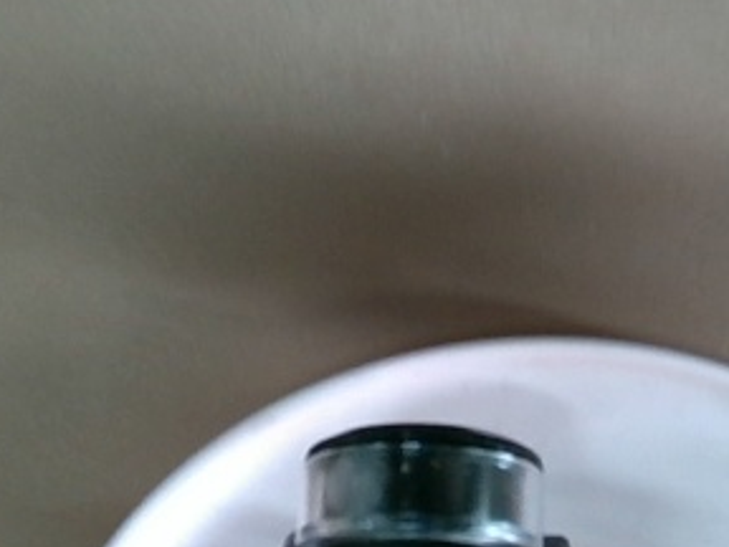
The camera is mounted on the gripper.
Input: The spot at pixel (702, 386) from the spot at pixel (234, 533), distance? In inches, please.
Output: That's roughly 3.4 in.
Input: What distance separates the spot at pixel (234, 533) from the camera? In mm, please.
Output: Estimated at 182 mm.
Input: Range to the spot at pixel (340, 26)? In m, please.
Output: The camera is 0.170 m from the spot at pixel (340, 26).
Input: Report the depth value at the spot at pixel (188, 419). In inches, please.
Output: 7.5 in.
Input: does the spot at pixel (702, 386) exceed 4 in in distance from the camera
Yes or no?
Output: yes
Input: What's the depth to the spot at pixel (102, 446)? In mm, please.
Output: Around 193 mm.
